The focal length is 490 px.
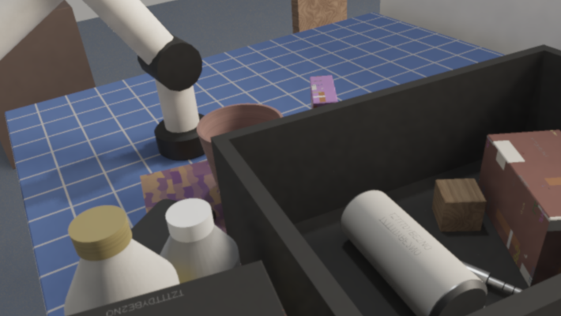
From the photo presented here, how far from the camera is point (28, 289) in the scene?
1611 mm

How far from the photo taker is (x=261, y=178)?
45.6cm

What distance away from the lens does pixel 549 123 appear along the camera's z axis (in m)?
0.552

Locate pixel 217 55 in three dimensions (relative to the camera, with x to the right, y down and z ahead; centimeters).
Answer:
(-12.1, -19.5, 94.1)

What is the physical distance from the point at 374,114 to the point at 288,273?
0.708 feet

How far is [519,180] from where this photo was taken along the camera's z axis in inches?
16.54

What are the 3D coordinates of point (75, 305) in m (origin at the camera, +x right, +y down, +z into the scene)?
(-0.111, 0.080, 0.258)

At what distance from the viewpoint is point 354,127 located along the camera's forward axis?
1.555ft

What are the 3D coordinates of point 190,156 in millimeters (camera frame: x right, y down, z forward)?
(-115, -1, 620)

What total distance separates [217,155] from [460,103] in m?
0.265

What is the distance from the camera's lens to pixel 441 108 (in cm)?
51.1

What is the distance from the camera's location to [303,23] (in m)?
1.572

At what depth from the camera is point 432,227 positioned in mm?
483

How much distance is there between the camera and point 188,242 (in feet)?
1.033
